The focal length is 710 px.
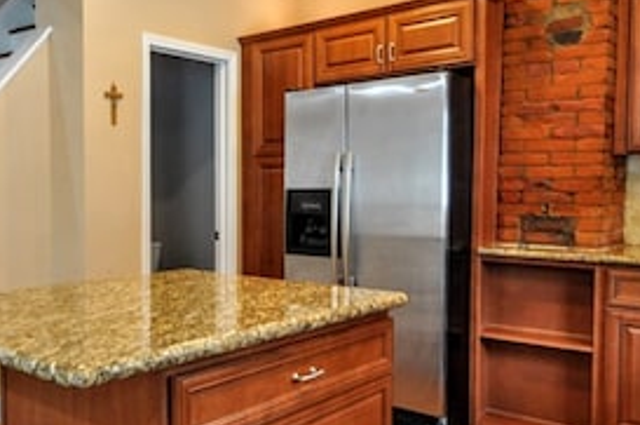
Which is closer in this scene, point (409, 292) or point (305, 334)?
point (305, 334)

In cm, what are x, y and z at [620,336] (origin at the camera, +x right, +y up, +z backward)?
(126, -54, -343)

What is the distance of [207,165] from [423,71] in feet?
6.00

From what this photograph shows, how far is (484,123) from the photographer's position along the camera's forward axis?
3.79 metres

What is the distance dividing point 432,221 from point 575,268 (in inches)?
26.8

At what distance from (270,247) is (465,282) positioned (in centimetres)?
129

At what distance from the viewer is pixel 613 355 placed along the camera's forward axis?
3454mm

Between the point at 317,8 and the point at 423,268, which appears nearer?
the point at 423,268

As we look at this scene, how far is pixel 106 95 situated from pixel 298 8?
2.01 metres

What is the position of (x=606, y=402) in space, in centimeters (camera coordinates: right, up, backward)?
(122, -85, -349)

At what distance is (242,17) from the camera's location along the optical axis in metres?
4.69

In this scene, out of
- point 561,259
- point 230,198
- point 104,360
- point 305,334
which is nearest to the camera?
point 104,360

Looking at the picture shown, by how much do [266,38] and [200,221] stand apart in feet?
4.66

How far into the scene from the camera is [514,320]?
3.81 metres

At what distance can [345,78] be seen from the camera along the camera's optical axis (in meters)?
4.19

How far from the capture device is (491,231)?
12.7 feet

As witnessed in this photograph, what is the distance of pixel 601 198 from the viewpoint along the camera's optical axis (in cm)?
375

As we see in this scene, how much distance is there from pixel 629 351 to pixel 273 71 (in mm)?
2457

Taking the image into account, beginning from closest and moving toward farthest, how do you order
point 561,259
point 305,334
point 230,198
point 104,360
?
point 104,360 < point 305,334 < point 561,259 < point 230,198

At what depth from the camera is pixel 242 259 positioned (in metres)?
4.68

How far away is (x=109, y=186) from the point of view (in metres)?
3.70

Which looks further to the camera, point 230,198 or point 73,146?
point 230,198

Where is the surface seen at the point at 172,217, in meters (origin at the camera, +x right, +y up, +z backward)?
(-1.18, -0.04, -5.46)
